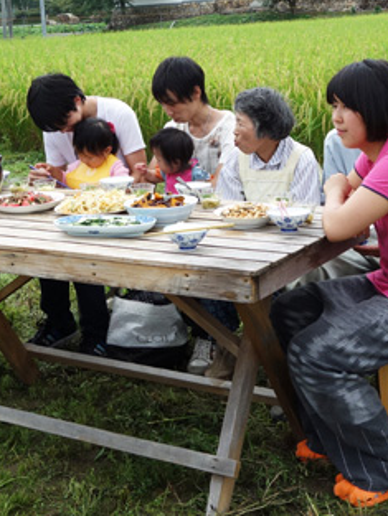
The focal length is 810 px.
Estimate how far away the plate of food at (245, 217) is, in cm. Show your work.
Endpoints: (215, 212), (267, 209)
Real size ≈ 15.7 cm
Size in the image = √((267 - 215)² + (212 - 209)²) = 52 px
Depth = focal length × real size / size in the image = 810 × 15.7 / 52 = 244.6 cm
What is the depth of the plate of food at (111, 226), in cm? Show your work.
Endpoints: (54, 224), (155, 224)
Real size ≈ 29.6 cm
Size in the image = 155 - 54 = 101 px
Depth = focal length × real size / size in the image = 810 × 29.6 / 101 = 237.4 cm
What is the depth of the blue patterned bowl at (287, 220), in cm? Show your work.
Endpoints: (267, 213), (311, 213)
Real size ≈ 12.7 cm
Size in the image = 311 - 267 = 44 px
Depth = focal length × real size / size in the image = 810 × 12.7 / 44 = 233.8 cm
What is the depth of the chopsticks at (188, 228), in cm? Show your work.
Endpoints: (154, 231), (232, 224)
Real size ≈ 21.7 cm
Size in the image = √((232 - 154)² + (231 - 224)²) = 78 px
Depth = focal length × real size / size in the image = 810 × 21.7 / 78 = 225.3 cm
